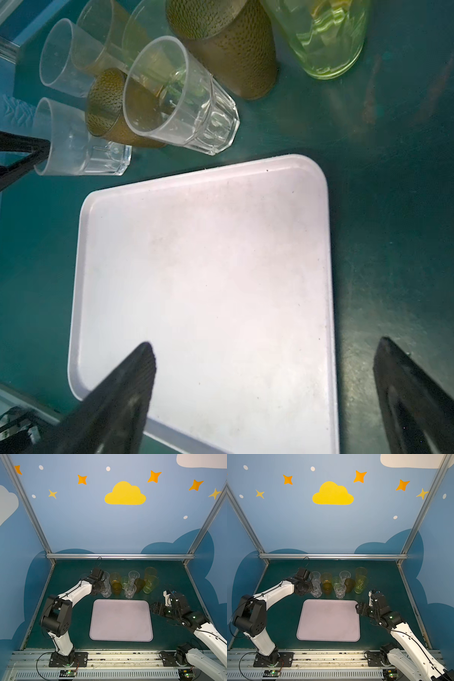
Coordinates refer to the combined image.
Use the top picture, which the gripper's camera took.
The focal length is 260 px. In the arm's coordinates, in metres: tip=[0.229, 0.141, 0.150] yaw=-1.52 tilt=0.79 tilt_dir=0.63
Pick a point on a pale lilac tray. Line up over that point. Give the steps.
Pale lilac tray: at (208, 275)
Where the gripper would land: (334, 298)
Gap right in the image ≈ -0.133 m
Gap up in the image ≈ 0.014 m
Image right, in the arm's axes = (cos(yaw), sin(yaw)) = (cos(-1.52), sin(-1.52)) = (0.051, -0.999)
Image up, in the arm's axes = (-sin(yaw), cos(yaw)) = (0.999, 0.051)
Move = gap right * image right + gap up * image up = -0.133 * (0.051, -0.999) + 0.014 * (0.999, 0.051) = (0.007, 0.134) m
Target = tip + move = (0.229, 0.141) + (0.007, 0.134) = (0.236, 0.275) m
Distance to move = sqrt(0.007^2 + 0.134^2) = 0.134 m
Lined up before the move (within 0.02 m)? 0.134 >= 0.02, so no
